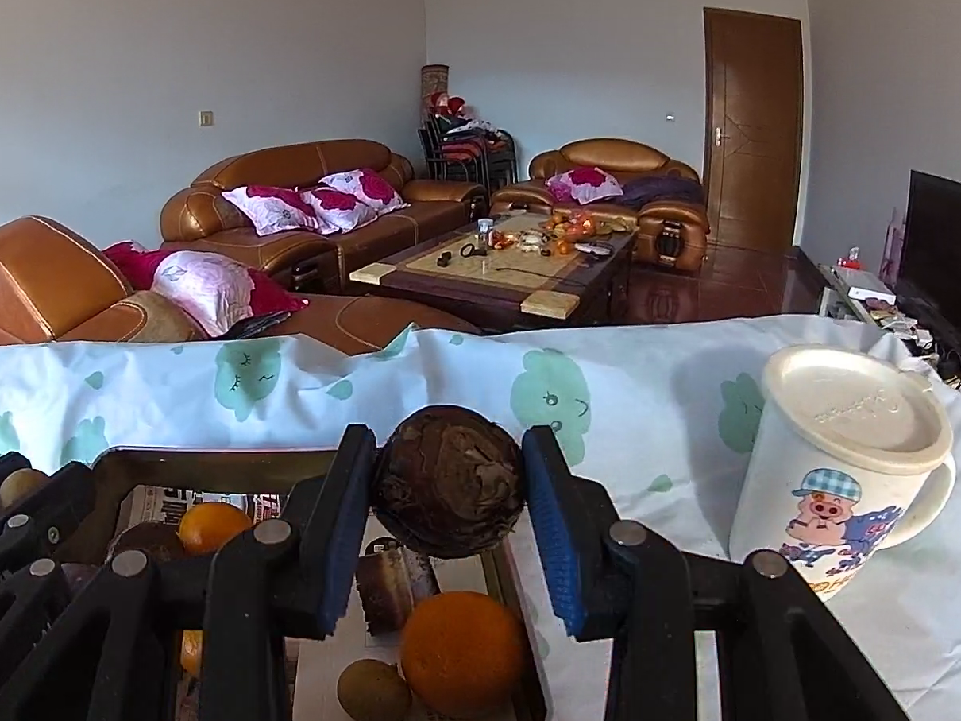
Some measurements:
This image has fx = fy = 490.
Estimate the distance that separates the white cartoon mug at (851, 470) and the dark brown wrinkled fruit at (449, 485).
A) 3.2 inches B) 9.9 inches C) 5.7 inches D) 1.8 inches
C
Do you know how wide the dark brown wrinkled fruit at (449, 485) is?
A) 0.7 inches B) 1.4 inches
B
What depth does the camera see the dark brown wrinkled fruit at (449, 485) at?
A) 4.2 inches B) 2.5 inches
A
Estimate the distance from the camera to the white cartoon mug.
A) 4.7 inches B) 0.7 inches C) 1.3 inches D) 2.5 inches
A
